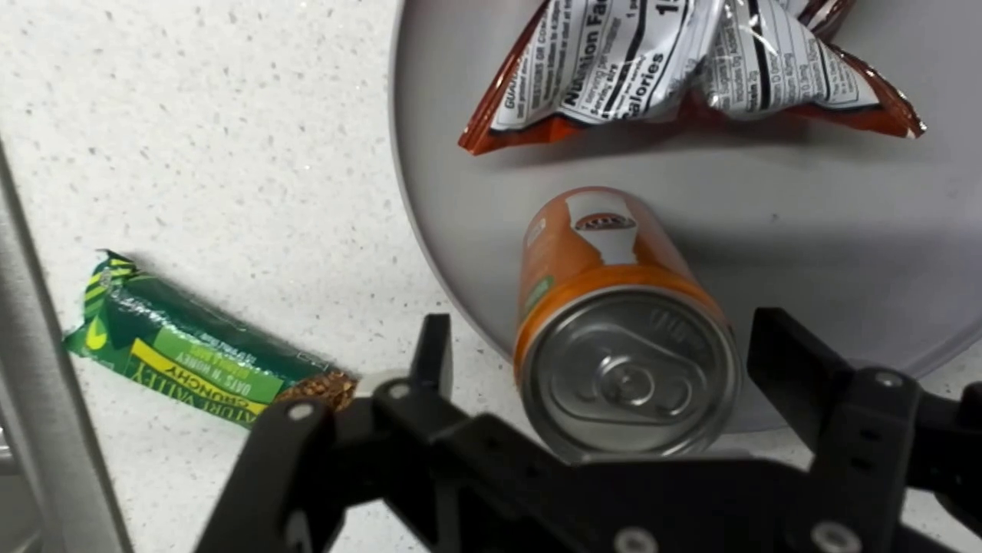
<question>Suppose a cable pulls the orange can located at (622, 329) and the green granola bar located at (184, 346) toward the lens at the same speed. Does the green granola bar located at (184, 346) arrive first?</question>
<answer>no</answer>
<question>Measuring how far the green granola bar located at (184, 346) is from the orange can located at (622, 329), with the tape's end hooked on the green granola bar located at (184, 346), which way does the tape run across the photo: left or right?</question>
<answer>right</answer>
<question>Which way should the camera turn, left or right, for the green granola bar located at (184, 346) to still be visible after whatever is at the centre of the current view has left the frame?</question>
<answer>left</answer>
